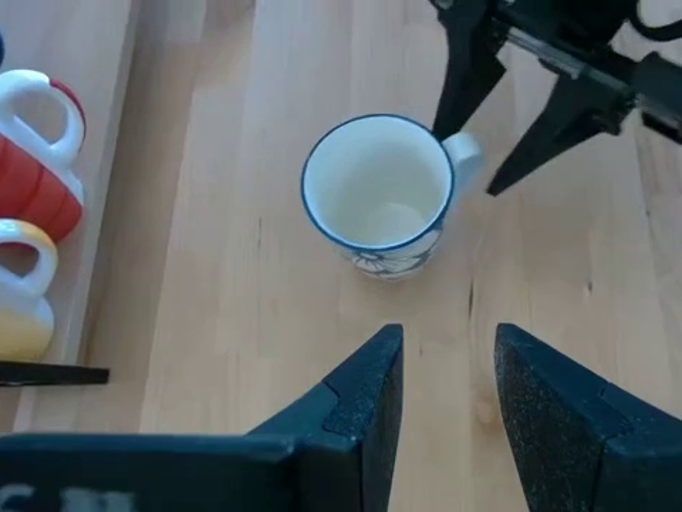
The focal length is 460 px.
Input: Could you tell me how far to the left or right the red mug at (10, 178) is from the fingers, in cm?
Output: 23.3 left
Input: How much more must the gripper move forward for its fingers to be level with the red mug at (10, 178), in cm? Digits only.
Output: 15.9
